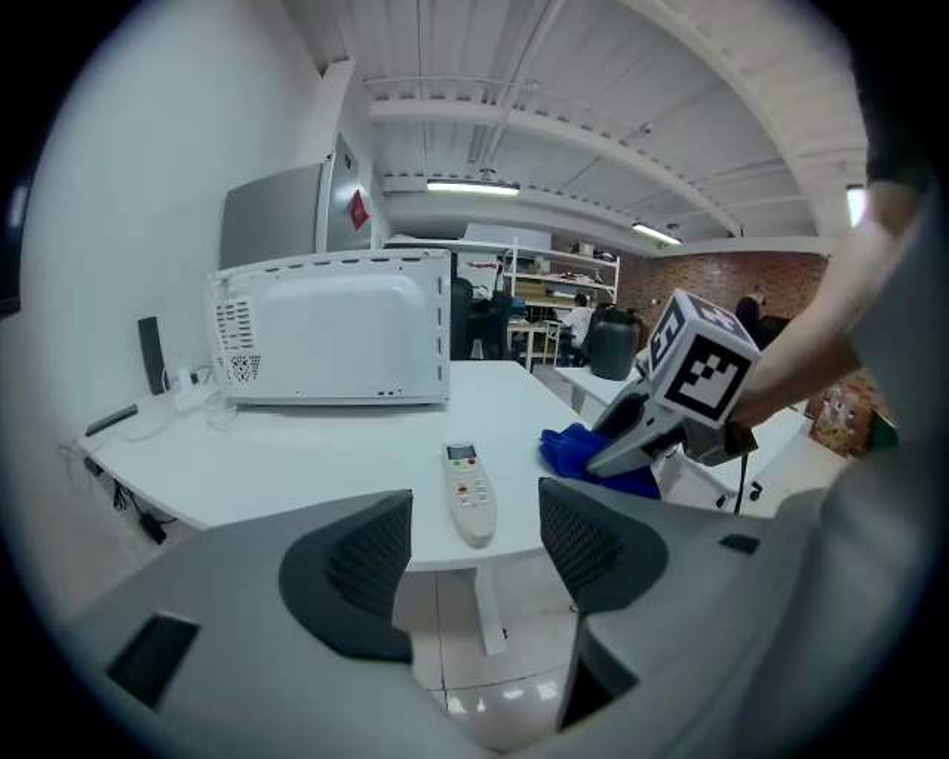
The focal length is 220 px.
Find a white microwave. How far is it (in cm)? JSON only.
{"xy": [334, 328], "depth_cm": 28.7}
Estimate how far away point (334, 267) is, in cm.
27.6
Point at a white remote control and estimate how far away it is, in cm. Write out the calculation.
Pixel: (470, 492)
Edges: (448, 497), (493, 492)
Size in pixels = √((493 - 448)² + (497 - 492)²) = 45 px
True size ≈ 4.3 cm
Distance = focal length × true size / size in pixels = 220 × 4.3 / 45 = 21.0 cm
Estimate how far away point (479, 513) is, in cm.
18.1
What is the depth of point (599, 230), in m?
3.42
